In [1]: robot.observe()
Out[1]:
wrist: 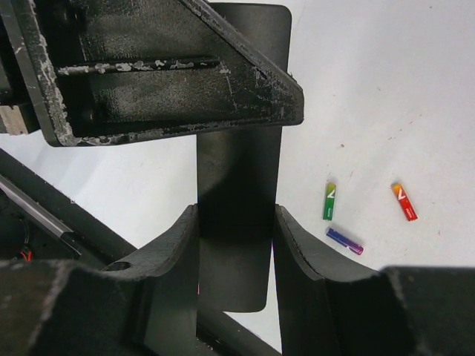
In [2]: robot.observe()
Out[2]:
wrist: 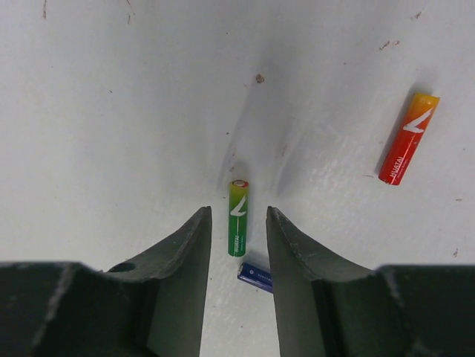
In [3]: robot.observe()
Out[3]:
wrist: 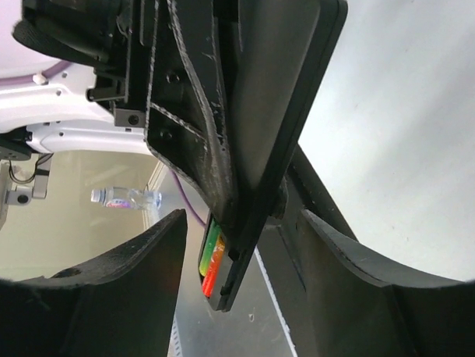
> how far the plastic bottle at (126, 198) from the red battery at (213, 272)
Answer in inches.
28.7 inches
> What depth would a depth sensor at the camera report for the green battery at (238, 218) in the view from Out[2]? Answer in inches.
6.1 inches
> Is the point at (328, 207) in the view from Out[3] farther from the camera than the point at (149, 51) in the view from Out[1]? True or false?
true
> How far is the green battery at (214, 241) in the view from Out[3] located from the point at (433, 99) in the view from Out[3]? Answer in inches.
10.9 inches
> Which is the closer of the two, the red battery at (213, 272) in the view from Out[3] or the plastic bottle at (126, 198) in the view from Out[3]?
the red battery
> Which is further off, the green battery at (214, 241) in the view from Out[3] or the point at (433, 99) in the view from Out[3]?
the point at (433, 99) in the view from Out[3]
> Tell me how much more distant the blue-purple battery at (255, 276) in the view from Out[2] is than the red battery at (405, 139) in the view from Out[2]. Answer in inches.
1.5 inches
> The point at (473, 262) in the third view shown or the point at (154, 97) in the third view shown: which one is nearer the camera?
the point at (154, 97) in the third view shown
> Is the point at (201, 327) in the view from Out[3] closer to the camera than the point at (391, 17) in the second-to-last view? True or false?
false
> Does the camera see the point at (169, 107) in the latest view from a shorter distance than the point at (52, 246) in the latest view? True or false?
true
